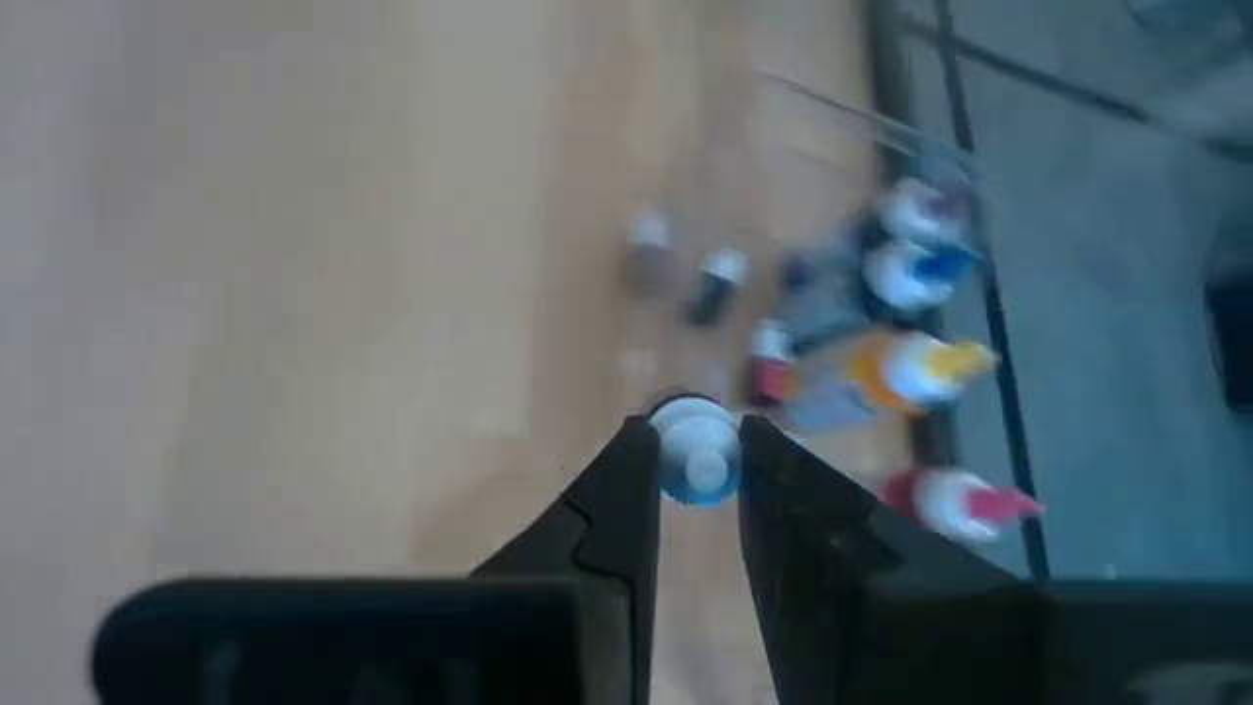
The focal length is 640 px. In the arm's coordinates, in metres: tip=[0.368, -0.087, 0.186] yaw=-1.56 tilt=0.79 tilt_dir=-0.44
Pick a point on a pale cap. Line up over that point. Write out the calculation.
Pale cap: at (692, 463)
Spot straight below the gripper: (686, 464)
Error right in the image ~ -0.002 m
Error up in the image ~ -0.002 m
Image right, in the arm's axes = (cos(yaw), sin(yaw)) = (cos(-1.56), sin(-1.56)) = (0.011, -1.000)
Image up, in the arm's axes = (-sin(yaw), cos(yaw)) = (1.000, 0.011)
Move = error right * image right + error up * image up = -0.002 * (0.011, -1.000) + (-0.002) * (1.000, 0.011) = (-0.002, 0.002) m
Goal = tip + move = (0.368, -0.087) + (-0.002, 0.002) = (0.366, -0.085) m
Length of the move = sqrt((-0.002)**2 + 0.002**2) = 0.003 m
Lined up to begin with (within 0.02 m)? 0.003 < 0.02, so yes
